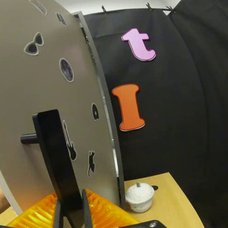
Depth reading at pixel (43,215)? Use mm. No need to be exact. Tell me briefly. Somewhere near 60 mm.
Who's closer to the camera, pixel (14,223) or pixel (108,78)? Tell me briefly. Pretty sure it's pixel (14,223).
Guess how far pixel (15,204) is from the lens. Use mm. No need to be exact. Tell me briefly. Around 57 mm.
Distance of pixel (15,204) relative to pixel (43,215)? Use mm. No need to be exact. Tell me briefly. 19 mm
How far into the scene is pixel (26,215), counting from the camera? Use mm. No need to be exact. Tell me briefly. It's roughly 56 mm from the lens.
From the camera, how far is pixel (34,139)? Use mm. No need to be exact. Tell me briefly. 76 mm.
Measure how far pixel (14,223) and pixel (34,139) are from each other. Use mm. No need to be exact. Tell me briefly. It comes to 60 mm.
